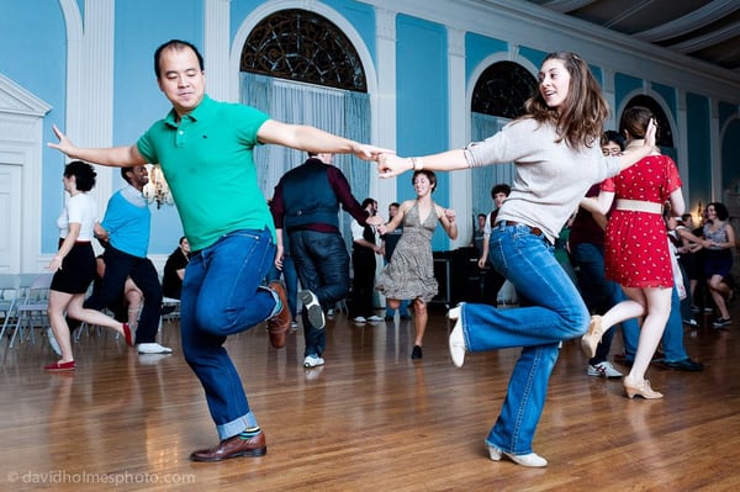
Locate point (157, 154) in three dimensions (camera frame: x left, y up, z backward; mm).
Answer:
(698, 299, -2316)

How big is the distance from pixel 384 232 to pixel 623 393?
64.9 inches

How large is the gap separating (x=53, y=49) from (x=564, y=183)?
284 inches

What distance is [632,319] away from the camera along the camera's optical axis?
4.07 meters

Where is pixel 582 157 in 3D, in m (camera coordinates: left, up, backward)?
(-0.67, 0.28, -2.22)

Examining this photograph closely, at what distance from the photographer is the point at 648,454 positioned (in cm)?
229

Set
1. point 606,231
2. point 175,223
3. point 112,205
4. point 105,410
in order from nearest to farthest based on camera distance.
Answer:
point 105,410 → point 606,231 → point 112,205 → point 175,223

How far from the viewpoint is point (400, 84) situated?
415 inches

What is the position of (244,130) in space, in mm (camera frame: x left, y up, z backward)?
(386, 357, -2176)

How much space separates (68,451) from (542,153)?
5.93ft

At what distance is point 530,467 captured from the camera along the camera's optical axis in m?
2.13

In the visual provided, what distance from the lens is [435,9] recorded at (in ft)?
35.7

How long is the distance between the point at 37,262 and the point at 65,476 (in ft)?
20.7

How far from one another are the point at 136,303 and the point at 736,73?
1500cm

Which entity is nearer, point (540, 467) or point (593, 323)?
point (540, 467)

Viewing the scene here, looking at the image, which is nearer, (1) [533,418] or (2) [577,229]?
(1) [533,418]

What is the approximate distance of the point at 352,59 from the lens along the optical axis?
10062 mm

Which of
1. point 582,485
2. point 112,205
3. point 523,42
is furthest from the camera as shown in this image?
point 523,42

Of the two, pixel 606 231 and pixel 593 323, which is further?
pixel 606 231

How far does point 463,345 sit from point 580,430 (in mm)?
759

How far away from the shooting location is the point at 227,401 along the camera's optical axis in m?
2.25

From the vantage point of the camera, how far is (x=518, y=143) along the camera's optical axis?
216cm

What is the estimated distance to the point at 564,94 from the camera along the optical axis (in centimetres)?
221
